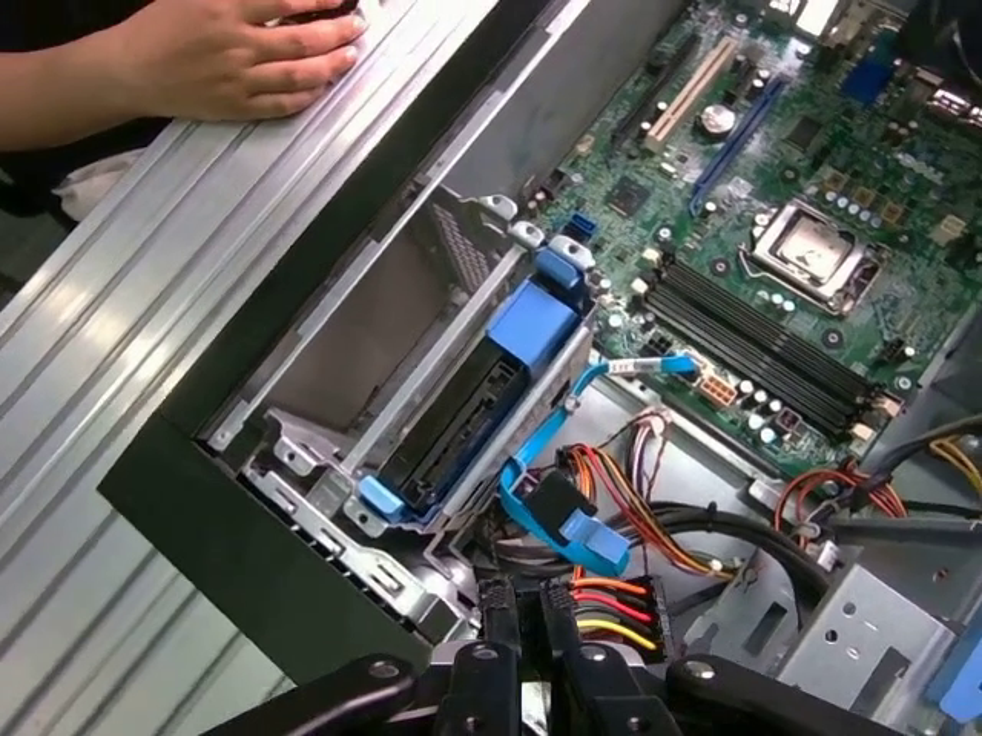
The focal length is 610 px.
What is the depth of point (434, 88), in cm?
23.2
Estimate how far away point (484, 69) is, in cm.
23.2
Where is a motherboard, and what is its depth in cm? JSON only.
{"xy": [772, 195], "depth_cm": 37.1}
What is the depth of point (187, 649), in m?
0.374
